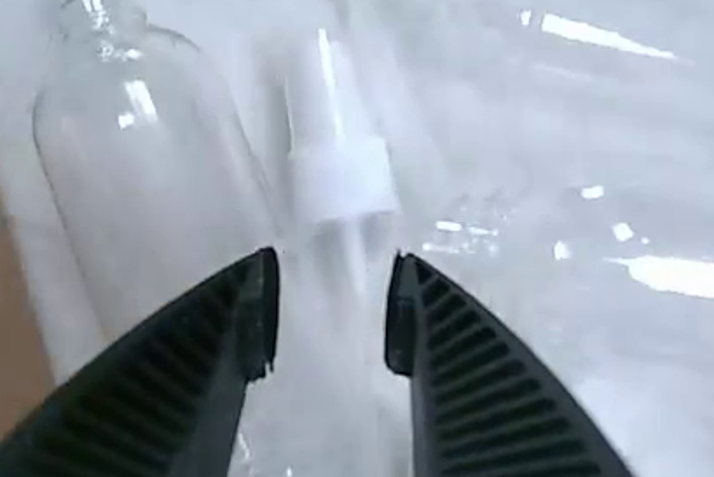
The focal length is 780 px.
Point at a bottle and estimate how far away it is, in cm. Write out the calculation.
Pixel: (149, 163)
Opposite edges: (46, 171), (232, 101)
Size in the image = √((232 − 46)² + (171 − 101)²) = 199 px
Real size ≈ 4.8 cm
Distance = focal length × real size ÷ size in the image = 780 × 4.8 ÷ 199 = 18.8 cm
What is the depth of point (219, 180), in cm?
18.5
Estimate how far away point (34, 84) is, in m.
0.192
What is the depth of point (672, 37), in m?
0.176
